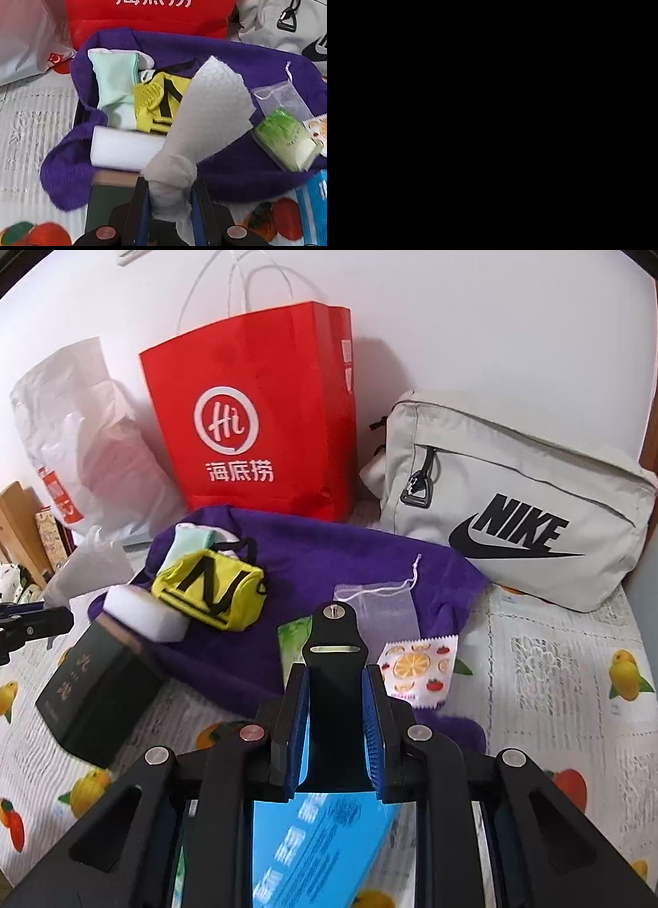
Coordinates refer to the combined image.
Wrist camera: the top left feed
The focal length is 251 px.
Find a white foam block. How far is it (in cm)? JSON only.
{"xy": [124, 150], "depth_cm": 18.9}
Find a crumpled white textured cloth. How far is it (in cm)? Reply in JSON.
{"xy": [214, 102], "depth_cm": 11.8}
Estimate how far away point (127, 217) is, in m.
0.088
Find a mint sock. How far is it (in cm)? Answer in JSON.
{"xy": [113, 78], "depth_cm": 26.7}
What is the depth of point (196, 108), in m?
0.117
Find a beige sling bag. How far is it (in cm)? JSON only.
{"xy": [316, 21], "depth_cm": 32.3}
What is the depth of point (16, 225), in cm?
19.3
